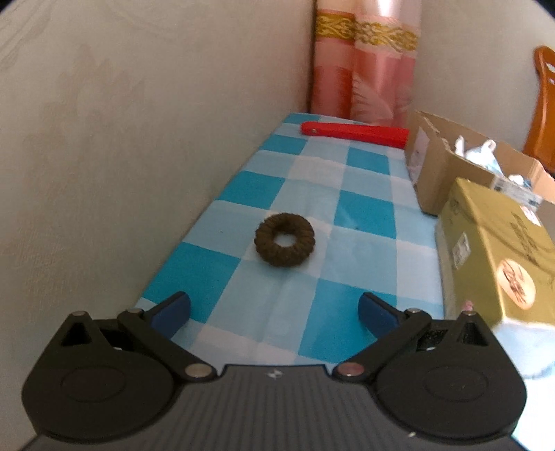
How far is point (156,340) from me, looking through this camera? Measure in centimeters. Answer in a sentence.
The estimated depth of point (156,340) from the camera is 7.4 cm.
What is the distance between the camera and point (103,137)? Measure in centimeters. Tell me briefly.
Along the camera's viewing axis, point (103,137) is 10.2 cm out.
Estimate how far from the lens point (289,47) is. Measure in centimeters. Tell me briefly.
The photo places point (289,47) at a depth of 32.9 cm.
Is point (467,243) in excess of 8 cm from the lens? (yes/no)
yes
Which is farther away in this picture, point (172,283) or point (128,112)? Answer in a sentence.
Of point (172,283) and point (128,112), the one with the larger depth is point (172,283).
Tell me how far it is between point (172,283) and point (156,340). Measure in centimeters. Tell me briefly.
Going straight from point (172,283) to point (156,340) covers 9.7 cm.
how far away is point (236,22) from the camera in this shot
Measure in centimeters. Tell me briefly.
The distance from the camera to point (236,22) is 17.7 cm.
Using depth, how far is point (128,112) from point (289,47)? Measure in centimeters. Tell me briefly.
distance from point (128,112) to point (289,47) is roughly 32.9 cm
